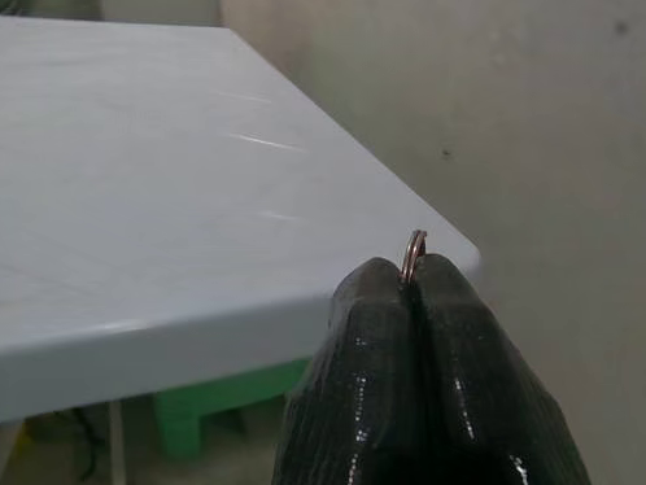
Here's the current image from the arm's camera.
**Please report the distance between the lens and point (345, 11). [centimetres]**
86.2 cm.

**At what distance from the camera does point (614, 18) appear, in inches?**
Roughly 15.9 in from the viewpoint.

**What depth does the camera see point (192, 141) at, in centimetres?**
44.1 cm from the camera.

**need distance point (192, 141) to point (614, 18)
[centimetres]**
Estimated: 36.0 cm.

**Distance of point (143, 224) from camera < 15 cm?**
nope

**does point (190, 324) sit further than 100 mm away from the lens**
yep

